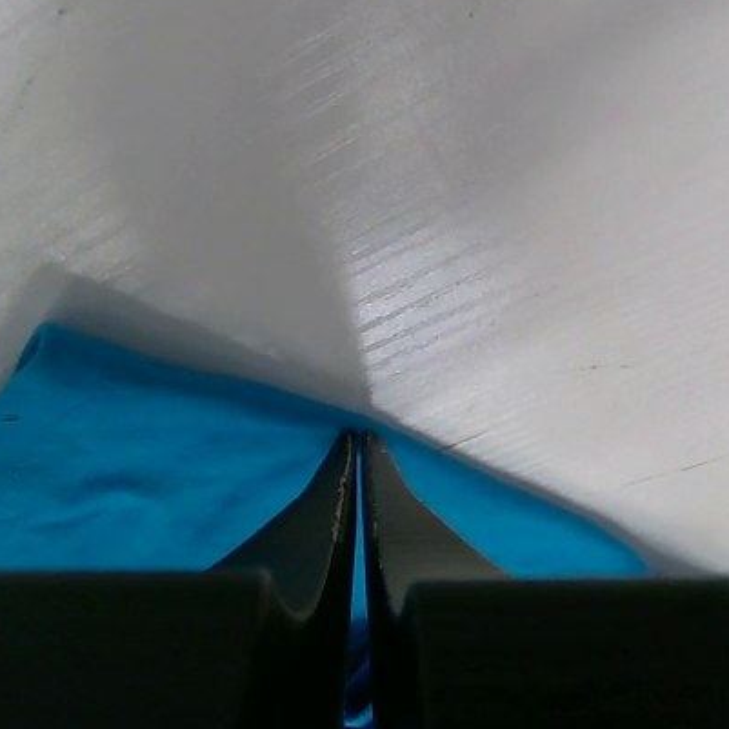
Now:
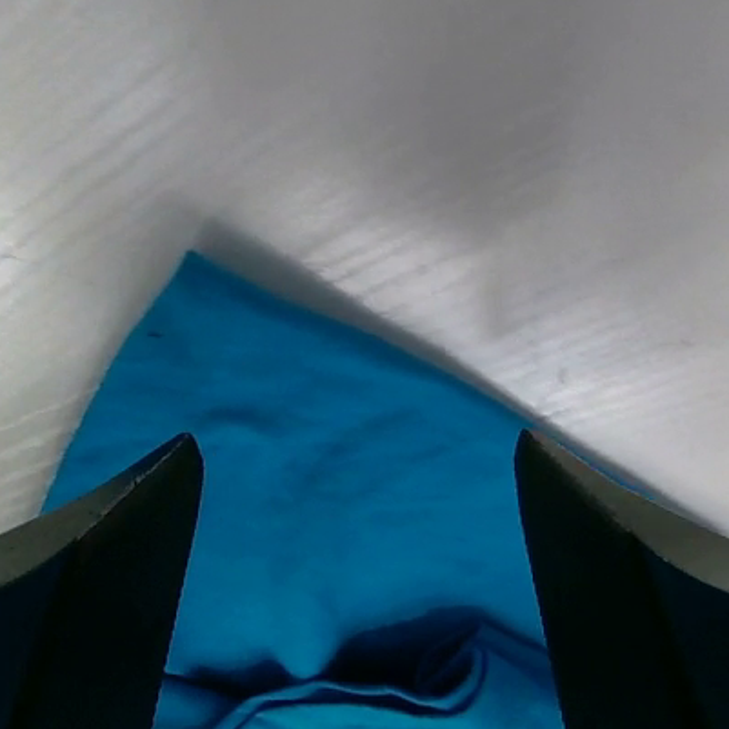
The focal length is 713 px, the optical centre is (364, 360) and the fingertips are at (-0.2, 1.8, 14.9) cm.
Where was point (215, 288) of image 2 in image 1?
[77, 360]
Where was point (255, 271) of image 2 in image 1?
[120, 333]
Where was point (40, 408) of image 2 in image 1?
out of view
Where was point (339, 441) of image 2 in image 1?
[235, 492]
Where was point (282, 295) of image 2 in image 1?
[152, 354]
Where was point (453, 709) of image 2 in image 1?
[366, 726]
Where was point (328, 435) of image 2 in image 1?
[222, 488]
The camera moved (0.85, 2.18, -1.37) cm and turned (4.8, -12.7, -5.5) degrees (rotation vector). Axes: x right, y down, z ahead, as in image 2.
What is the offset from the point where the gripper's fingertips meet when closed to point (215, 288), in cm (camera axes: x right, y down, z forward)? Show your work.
In image 1: (77, 360)
Lens distortion: small
Corrected for the turn = (77, 360) rotated by (-4.8, 12.7, 5.5) degrees = (246, 400)
Parallax in y = 400 - 288 = 112 px
Pixels from centre = 400 - 360 = 40 px
Depth = (focal length * move down - pixels from centre * move ahead) / parallax = (713 * 2.18 - 40 * (-1.37)) / 112 = (1554.34 - (-54.8)) / 112 = 1609.14 / 112 = 14.4 cm
Right of the camera = (x - centre x) * depth / focal length = (215 - 364) * 14.4 / 713 = -3.0 cm
Down from the camera = (y - centre y) * depth / focal length = (288 - 360) * 14.4 / 713 = -1.5 cm
From the fingertips = (right, down, depth) - fingertips = (-3.0, -1.5, 14.4) - (-0.2, 1.8, 14.9) = (-2.8, -3.3, -0.5) cm
Between the fingers? no
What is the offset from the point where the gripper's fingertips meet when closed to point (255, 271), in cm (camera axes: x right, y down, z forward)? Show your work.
In image 1: (120, 333)
Lens distortion: small
Corrected for the turn = (120, 333) rotated by (-4.8, 12.7, 5.5) degrees = (287, 378)
Parallax in y = 378 - 271 = 107 px
Pixels from centre = 378 - 360 = 18 px
Depth = (focal length * move down - pixels from centre * move ahead) / parallax = (713 * 2.18 - 18 * (-1.37)) / 107 = (1554.34 - (-24.66)) / 107 = 1579 / 107 = 14.8 cm
Right of the camera = (x - centre x) * depth / focal length = (255 - 364) * 14.8 / 713 = -2.3 cm
Down from the camera = (y - centre y) * depth / focal length = (271 - 360) * 14.8 / 713 = -1.8 cm
From the fingertips = (right, down, depth) - fingertips = (-2.3, -1.8, 14.8) - (-0.2, 1.8, 14.9) = (-2.1, -3.6, -0.1) cm
Between the fingers? no
